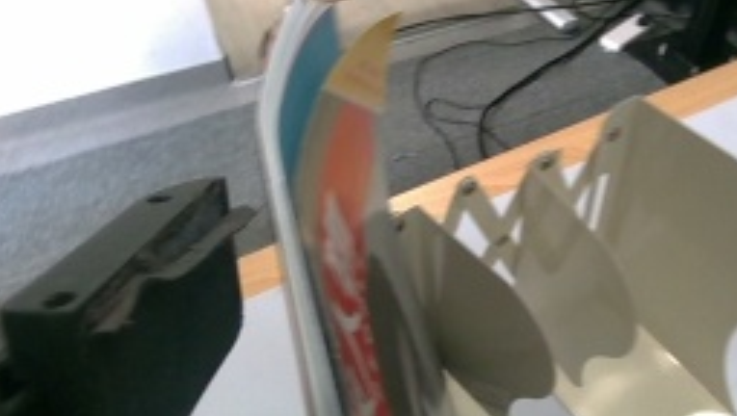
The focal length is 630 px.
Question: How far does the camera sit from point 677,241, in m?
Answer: Roughly 0.35 m.

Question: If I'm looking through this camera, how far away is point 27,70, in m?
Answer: Roughly 1.66 m.

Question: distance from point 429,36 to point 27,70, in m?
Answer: Roughly 1.09 m.

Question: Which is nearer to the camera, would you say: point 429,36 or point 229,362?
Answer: Point 229,362.

